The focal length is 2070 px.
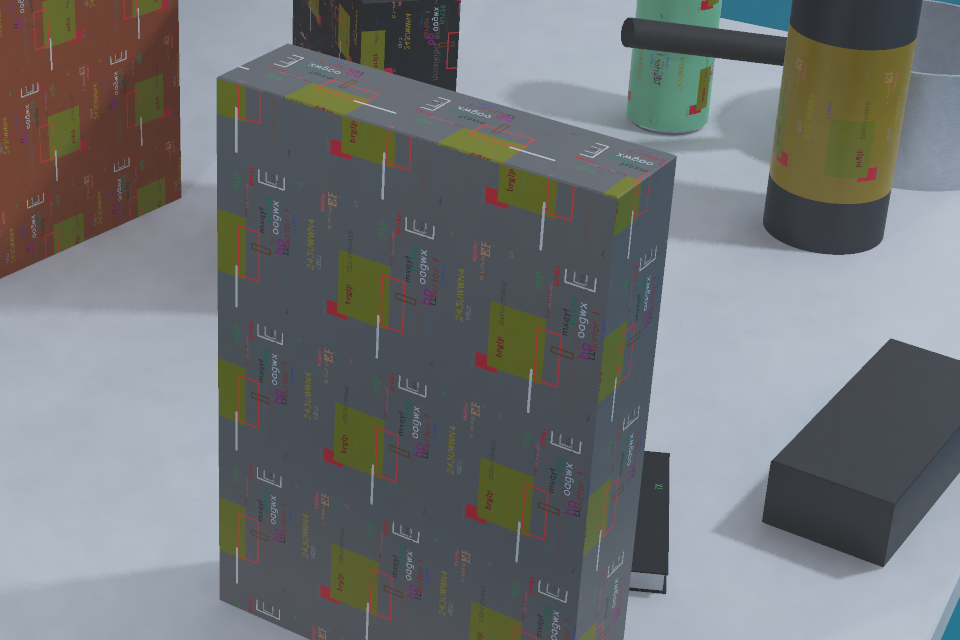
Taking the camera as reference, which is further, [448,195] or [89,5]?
[89,5]

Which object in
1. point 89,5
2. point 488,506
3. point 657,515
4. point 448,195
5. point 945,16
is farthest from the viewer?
point 945,16

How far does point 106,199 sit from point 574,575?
60.9 cm

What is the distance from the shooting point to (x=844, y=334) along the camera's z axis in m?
1.366

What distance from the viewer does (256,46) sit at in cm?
176.0

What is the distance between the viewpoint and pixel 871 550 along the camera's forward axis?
3.712ft

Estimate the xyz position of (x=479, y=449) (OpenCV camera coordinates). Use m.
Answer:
(0.000, 0.059, 0.936)

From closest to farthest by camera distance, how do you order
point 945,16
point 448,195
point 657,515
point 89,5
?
point 448,195 → point 657,515 → point 89,5 → point 945,16

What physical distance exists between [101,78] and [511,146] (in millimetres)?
574

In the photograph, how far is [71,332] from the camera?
131.1 cm

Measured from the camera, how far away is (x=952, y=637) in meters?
2.202

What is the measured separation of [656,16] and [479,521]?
0.734 m

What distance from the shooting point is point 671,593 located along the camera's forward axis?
1.101 m

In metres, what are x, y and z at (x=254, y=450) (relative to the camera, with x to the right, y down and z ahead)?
(-0.111, 0.064, 1.015)

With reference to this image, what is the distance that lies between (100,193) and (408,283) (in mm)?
553

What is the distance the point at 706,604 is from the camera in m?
1.094

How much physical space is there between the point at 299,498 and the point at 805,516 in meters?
0.302

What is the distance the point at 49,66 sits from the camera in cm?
134.0

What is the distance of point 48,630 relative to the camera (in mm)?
1043

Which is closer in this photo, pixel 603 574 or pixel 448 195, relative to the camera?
pixel 448 195

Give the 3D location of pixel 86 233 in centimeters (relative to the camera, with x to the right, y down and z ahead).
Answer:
(-27.1, -6.0, 142.1)

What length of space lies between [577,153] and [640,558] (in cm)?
30.3

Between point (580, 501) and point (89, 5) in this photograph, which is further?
point (89, 5)
